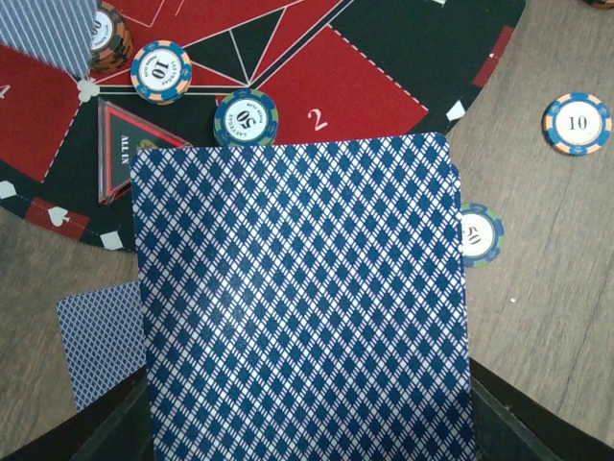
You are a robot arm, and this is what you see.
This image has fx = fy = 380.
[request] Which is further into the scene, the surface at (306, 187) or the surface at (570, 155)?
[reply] the surface at (570, 155)
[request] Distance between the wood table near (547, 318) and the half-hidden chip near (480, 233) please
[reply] roughly 6.7 centimeters
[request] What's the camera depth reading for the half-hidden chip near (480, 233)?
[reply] roughly 23.4 centimeters
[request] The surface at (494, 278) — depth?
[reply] roughly 23.5 centimeters
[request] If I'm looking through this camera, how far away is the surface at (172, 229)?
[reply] roughly 7.0 centimeters
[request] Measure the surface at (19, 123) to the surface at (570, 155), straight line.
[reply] roughly 36.7 centimeters
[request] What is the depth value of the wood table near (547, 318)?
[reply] roughly 23.2 centimeters
